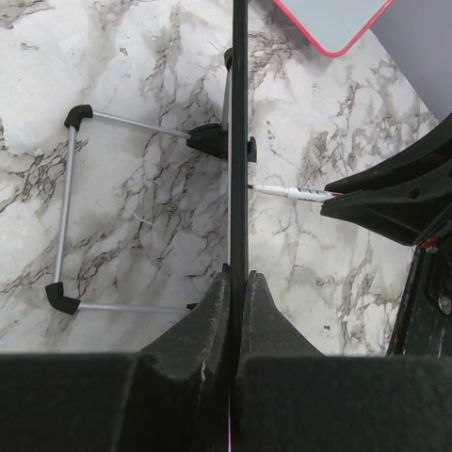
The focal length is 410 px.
the marker left or right of hand: right
the marker z distance from camera: 337 mm
